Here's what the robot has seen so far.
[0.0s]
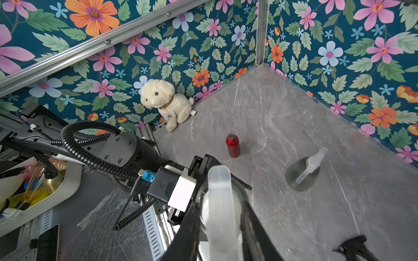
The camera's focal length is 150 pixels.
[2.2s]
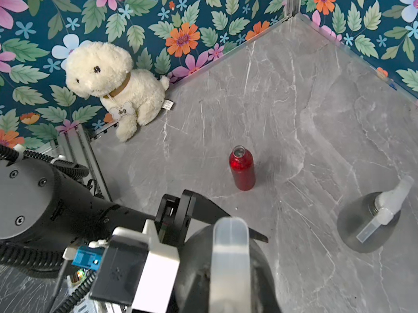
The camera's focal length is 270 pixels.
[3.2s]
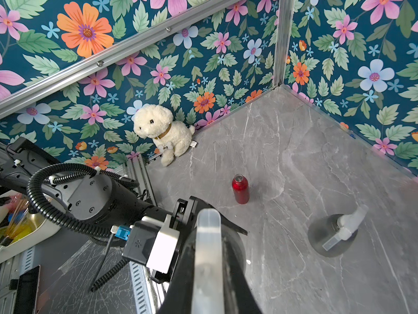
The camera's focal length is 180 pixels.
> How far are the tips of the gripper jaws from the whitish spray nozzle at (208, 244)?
2.3 cm.
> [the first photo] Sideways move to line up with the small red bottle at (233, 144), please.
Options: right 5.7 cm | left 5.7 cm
right 5.7 cm
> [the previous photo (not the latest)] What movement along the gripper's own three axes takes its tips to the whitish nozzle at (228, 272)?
Right 0.1 cm; up 1.6 cm; back 0.8 cm.
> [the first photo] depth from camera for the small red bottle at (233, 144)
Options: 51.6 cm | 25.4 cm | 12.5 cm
51.6 cm
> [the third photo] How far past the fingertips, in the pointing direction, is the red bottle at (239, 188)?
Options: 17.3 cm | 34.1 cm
34.1 cm
